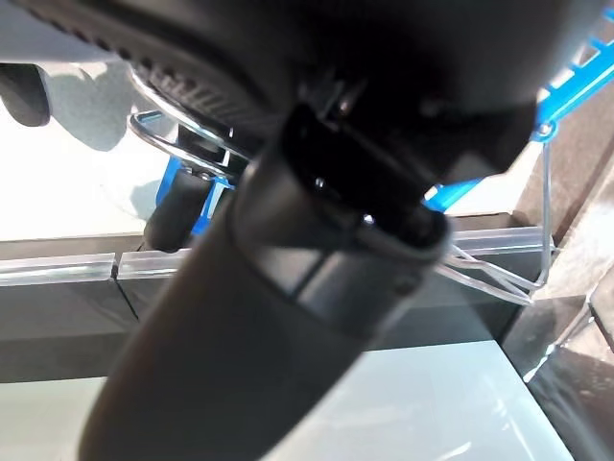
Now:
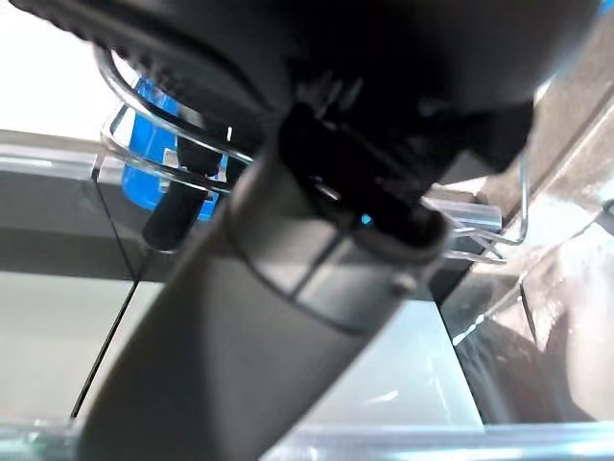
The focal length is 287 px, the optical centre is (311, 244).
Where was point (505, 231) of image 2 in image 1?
[558, 252]
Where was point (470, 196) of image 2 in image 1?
[507, 216]
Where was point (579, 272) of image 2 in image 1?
out of view
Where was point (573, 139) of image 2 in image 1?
[613, 142]
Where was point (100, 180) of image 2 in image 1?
[119, 277]
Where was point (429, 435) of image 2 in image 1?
out of view
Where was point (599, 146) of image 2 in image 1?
out of view
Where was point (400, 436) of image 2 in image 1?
out of view
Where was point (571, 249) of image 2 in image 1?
out of view
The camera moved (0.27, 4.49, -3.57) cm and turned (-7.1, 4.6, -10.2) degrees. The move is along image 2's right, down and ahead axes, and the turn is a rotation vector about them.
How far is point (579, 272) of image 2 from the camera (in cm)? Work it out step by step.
Match in image 1: out of view, so can't triangulate
Depth ~ 56.6 cm
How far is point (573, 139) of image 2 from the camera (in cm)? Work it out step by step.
Match in image 1: (613, 142)
Lens distortion: small
Without the rotation = (613, 142) rotated by (7.1, -4.6, 10.2) degrees = (594, 162)
Shift in y = 162 - 139 = 23 px
Pixels from centre = 162 - 244 = -82 px
Depth = (focal length * move down - pixels from centre * move ahead) / shift = (287 * 4.49 - (-82) * (-3.57)) / 23 = (1288.63 - 292.74) / 23 = 995.89 / 23 = 43.3 cm
